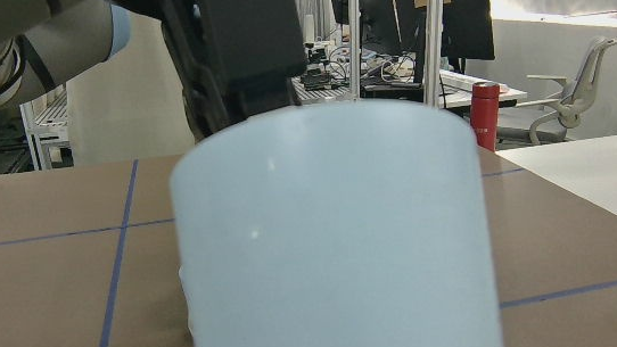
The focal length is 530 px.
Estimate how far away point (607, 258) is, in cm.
73.3
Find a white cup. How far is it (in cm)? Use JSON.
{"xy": [338, 278], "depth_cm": 13.4}
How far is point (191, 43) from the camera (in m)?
0.22
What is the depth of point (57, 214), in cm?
100.8
